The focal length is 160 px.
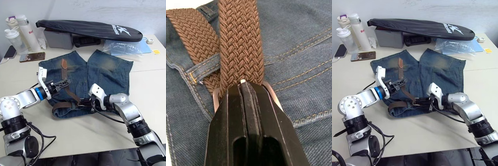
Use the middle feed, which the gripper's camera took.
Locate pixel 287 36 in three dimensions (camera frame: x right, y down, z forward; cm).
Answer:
(4.1, -5.0, 17.2)

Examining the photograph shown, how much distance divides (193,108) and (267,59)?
0.077 m

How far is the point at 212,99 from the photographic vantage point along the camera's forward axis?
0.107 meters

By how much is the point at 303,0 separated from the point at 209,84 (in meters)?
0.181

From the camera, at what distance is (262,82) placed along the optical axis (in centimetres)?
10.2

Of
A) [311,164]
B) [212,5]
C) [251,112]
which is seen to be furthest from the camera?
[212,5]

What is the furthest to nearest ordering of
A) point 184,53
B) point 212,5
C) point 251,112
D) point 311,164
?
point 212,5 → point 184,53 → point 311,164 → point 251,112

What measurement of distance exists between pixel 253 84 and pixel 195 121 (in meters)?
0.051

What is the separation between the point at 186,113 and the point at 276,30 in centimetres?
13.2

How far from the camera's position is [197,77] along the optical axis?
0.357 feet

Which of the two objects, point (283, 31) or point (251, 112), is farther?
point (283, 31)

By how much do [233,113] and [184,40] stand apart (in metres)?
0.085

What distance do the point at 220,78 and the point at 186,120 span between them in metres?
0.037

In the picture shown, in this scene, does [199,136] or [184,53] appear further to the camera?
[184,53]

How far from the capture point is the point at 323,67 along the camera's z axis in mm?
134

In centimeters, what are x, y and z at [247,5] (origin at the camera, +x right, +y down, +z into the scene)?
(-0.2, -5.5, 11.0)

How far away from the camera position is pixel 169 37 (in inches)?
5.82

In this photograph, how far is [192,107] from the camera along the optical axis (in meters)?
0.111

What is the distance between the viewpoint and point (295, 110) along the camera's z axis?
10.7 cm

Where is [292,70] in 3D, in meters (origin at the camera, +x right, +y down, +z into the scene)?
(0.035, -0.010, 0.133)

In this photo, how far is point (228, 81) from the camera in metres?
0.097

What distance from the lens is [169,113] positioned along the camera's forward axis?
0.112 meters

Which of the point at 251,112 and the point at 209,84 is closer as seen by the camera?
the point at 251,112
